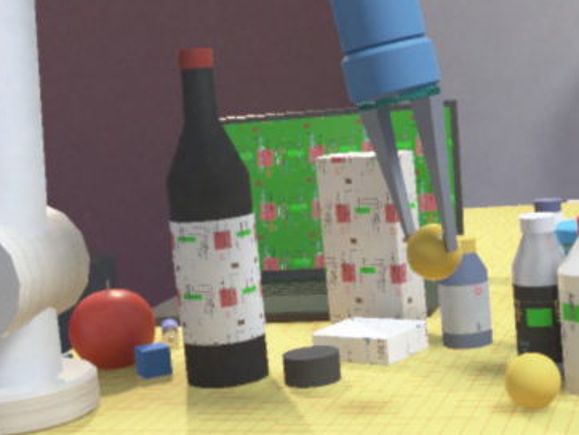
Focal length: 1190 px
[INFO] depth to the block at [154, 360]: 1129 millimetres
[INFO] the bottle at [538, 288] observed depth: 965 millimetres
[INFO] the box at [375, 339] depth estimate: 1087 millimetres
